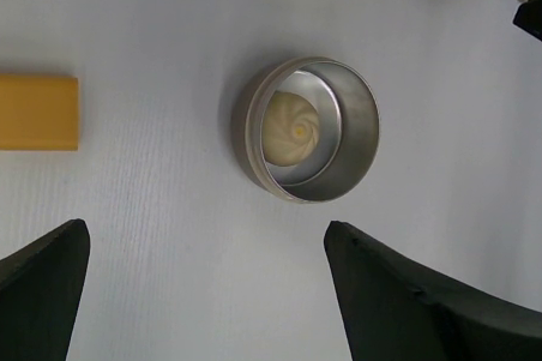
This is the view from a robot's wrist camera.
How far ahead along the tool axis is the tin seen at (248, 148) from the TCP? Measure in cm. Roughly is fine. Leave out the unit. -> 17
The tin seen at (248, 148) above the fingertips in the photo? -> yes
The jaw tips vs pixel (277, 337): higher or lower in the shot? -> higher
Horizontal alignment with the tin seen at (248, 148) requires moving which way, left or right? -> right
